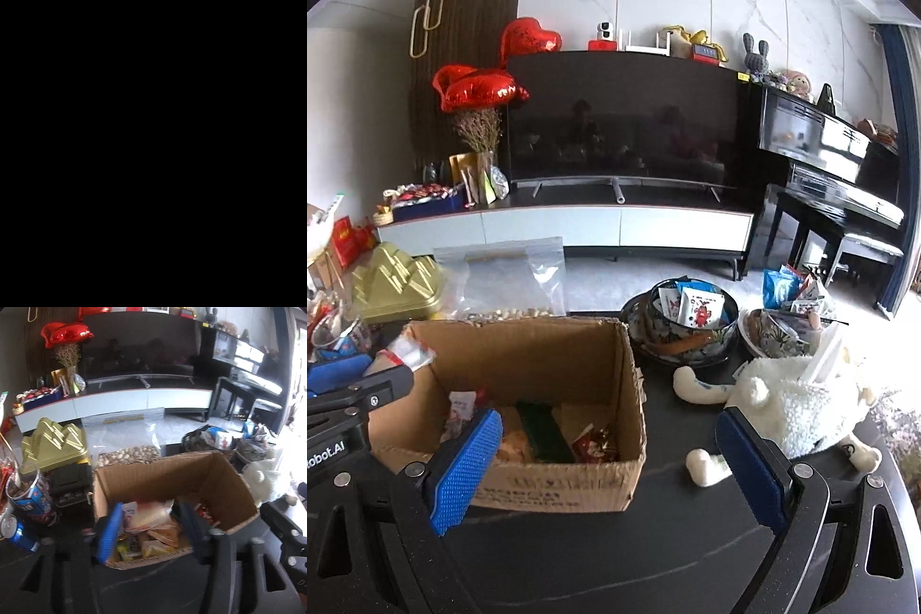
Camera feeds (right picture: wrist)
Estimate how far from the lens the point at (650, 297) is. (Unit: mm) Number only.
466
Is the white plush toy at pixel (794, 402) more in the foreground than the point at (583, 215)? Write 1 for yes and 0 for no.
1
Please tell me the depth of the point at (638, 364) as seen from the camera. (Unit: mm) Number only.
438
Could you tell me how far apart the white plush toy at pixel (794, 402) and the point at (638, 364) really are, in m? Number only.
0.237
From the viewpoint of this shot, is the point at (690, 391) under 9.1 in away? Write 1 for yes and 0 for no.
0
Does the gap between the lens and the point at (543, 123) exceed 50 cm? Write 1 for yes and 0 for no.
1
